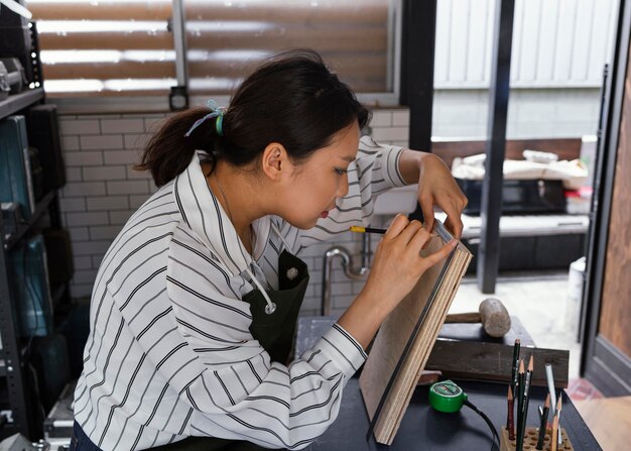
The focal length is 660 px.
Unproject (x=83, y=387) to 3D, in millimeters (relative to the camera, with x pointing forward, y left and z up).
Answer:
(1448, 507, -354)

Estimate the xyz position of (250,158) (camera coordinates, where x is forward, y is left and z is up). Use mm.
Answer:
(1410, 138, 141)

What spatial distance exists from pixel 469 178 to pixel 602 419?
3358 mm

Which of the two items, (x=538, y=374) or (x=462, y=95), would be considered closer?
(x=538, y=374)

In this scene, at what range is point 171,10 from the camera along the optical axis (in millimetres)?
3615

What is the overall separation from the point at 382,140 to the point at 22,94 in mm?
1856

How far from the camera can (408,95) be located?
373 cm

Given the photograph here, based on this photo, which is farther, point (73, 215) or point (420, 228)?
point (73, 215)

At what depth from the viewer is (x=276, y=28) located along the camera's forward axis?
370cm

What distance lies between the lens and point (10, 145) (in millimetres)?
2818

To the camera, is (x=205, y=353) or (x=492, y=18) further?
(x=492, y=18)

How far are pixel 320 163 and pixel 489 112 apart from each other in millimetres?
3582

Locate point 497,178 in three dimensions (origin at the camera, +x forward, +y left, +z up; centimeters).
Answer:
(480, -131, 34)

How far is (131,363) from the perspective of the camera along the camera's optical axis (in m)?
1.26

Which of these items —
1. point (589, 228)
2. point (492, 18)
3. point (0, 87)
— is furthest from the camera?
point (492, 18)

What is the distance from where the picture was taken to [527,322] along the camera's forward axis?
4.79m

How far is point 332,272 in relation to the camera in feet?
12.8

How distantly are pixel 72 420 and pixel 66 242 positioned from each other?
0.96m

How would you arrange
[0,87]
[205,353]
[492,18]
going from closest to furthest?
[205,353] < [0,87] < [492,18]

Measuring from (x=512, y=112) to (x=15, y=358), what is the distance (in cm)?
544

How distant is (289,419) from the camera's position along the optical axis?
47.5 inches

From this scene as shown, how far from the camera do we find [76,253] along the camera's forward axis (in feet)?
12.3

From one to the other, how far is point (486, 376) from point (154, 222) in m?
0.91
